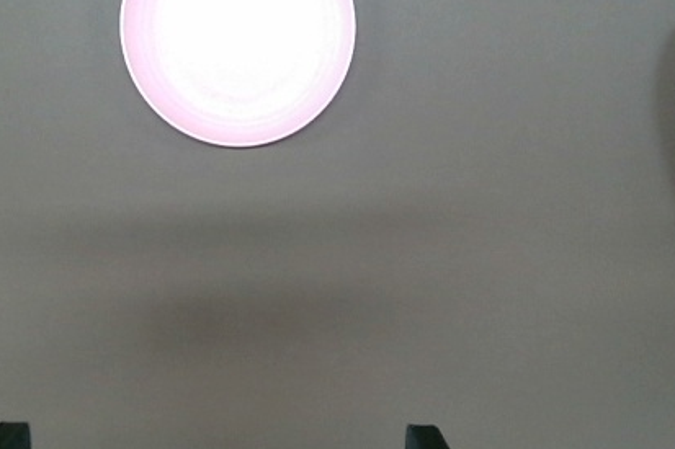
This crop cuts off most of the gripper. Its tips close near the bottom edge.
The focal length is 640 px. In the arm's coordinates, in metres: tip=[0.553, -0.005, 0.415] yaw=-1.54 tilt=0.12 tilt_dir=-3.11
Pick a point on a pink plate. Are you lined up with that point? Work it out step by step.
Pink plate: pixel (239, 22)
Where the gripper would land: (248, 174)
Error right in the image ~ -0.006 m
Error up in the image ~ 0.133 m
Image right, in the arm's axes = (cos(yaw), sin(yaw)) = (cos(-1.54), sin(-1.54)) = (0.031, -1.000)
Image up, in the arm's axes = (-sin(yaw), cos(yaw)) = (1.000, 0.031)
Move = error right * image right + error up * image up = -0.006 * (0.031, -1.000) + 0.133 * (1.000, 0.031) = (0.133, 0.010) m
New position = tip + move = (0.553, -0.005) + (0.133, 0.010) = (0.686, 0.005) m
Distance to move = sqrt(0.133**2 + 0.010**2) = 0.133 m
Lined up (within 0.02 m)? 0.133 >= 0.02, so no
